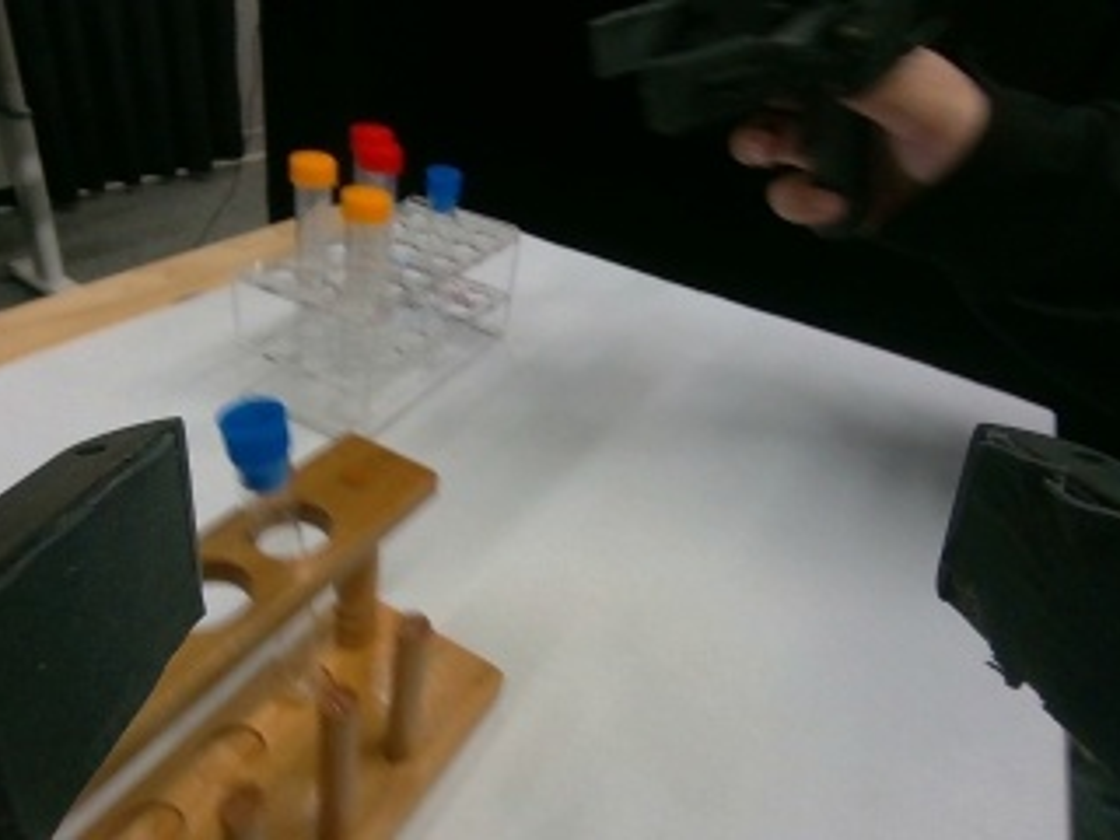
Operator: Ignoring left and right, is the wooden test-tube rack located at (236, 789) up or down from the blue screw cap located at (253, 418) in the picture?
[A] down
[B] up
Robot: A
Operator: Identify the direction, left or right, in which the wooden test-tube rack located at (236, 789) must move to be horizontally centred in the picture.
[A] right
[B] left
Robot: A
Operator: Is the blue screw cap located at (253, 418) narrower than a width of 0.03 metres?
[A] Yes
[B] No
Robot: A
